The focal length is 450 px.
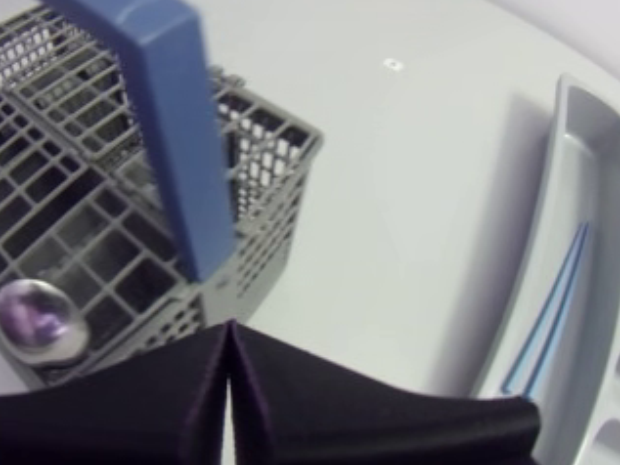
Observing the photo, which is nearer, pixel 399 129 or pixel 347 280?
pixel 347 280

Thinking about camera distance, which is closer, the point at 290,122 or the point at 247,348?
the point at 247,348

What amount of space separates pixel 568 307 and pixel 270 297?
221mm

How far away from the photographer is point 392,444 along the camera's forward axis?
42 millimetres

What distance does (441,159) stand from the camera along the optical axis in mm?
353

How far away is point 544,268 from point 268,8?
376 millimetres

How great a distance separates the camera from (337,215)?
31.0cm

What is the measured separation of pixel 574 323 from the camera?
0.28m

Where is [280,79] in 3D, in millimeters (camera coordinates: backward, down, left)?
(-380, -137, 24)

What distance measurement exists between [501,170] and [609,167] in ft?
0.41

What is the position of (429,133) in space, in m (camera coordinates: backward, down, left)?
(-0.367, -0.083, -0.104)

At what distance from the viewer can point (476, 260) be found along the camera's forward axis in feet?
1.00

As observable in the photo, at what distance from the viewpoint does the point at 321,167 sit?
332 millimetres

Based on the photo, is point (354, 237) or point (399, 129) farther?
point (399, 129)

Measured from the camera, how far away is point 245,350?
81mm

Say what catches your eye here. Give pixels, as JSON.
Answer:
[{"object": "metal spoon bowl", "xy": [34, 311]}]

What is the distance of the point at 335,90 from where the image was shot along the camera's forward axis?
0.38 meters

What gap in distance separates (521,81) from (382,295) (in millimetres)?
321
